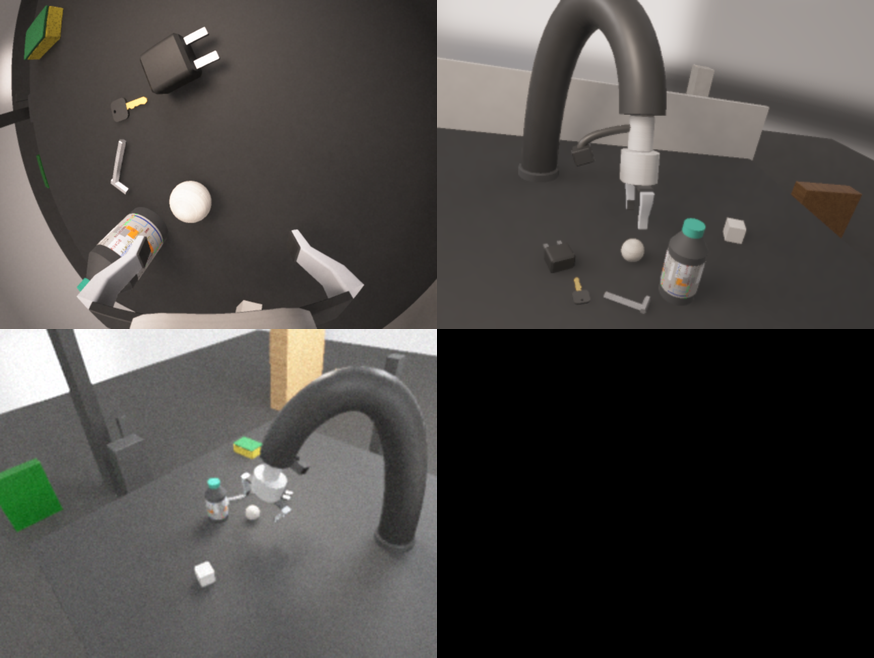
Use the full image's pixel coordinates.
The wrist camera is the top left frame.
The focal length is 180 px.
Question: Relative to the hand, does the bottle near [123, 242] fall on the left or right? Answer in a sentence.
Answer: Relative to my fingers, the bottle near [123, 242] is on my left.

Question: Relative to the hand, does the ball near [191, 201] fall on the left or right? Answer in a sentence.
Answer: Relative to my fingers, the ball near [191, 201] is on my left.

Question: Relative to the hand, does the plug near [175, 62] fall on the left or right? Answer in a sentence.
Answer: Relative to my fingers, the plug near [175, 62] is on my left.

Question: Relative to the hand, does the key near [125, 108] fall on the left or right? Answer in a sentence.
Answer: Relative to my fingers, the key near [125, 108] is on my left.

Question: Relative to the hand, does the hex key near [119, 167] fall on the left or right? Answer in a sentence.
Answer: Relative to my fingers, the hex key near [119, 167] is on my left.

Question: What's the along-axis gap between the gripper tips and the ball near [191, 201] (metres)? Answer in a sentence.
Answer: Depth-wise, along the approach, the ball near [191, 201] lies in front of the fingers by 0.033 metres.

